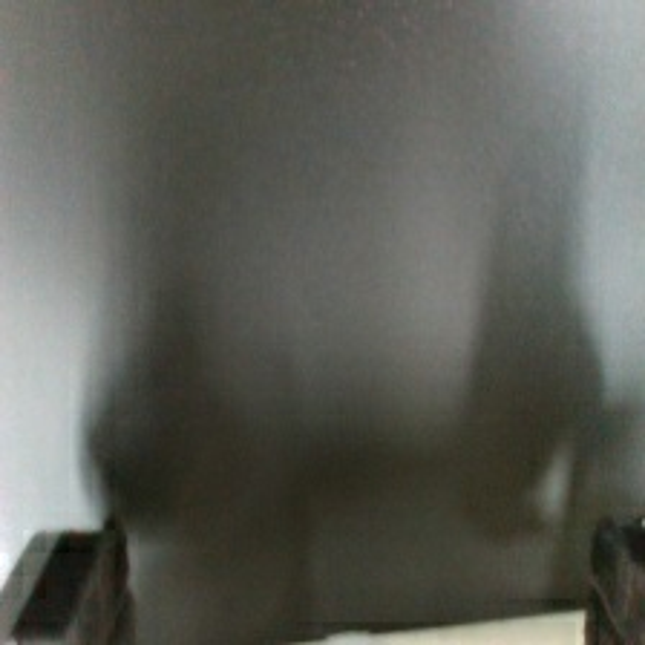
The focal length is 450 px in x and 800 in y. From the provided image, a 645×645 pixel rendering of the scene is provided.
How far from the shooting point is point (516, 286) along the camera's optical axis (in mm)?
78

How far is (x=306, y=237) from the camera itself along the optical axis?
74 millimetres

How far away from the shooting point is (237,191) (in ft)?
0.23

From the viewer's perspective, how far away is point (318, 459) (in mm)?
86

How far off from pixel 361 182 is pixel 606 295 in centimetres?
4.5

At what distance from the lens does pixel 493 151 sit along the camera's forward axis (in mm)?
71

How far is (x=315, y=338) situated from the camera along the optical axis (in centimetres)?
7.9

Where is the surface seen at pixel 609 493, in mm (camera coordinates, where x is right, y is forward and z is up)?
(57, 93, -20)

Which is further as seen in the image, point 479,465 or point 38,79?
point 479,465

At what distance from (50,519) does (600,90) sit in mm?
104

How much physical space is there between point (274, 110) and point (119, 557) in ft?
0.18

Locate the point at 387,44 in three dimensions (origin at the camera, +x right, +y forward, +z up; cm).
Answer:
(0.9, 6.6, 2.2)

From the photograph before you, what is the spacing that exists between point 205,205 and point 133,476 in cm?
3.4

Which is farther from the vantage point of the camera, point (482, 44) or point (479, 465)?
point (479, 465)

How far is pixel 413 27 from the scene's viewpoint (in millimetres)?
65

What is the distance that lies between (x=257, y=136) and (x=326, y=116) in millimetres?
11

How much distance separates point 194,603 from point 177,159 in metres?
0.05

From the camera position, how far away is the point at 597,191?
7.4 cm

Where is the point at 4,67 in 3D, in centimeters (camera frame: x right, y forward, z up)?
(-4.5, 6.4, 2.0)

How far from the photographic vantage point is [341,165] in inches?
2.78
